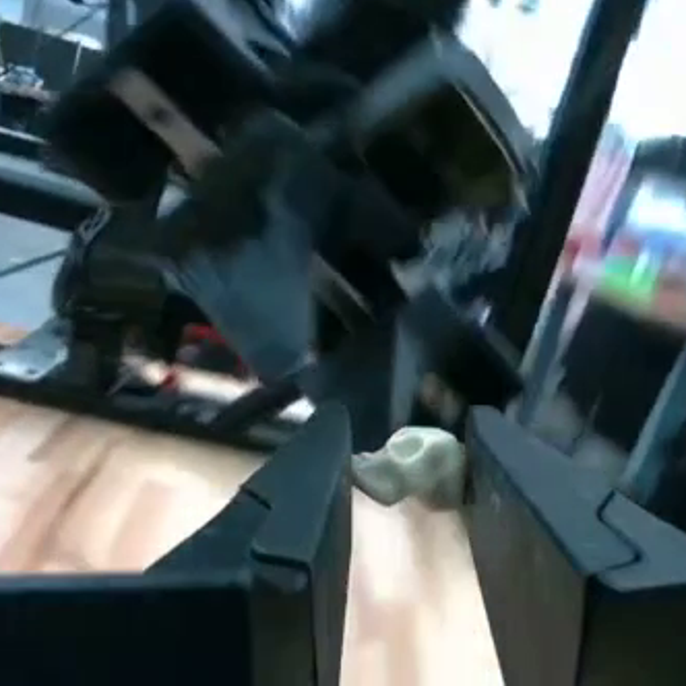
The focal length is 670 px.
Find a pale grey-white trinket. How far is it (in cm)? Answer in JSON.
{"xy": [403, 465], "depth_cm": 10.4}
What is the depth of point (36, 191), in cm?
89.1
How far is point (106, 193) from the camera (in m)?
0.20
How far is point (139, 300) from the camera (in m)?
0.58
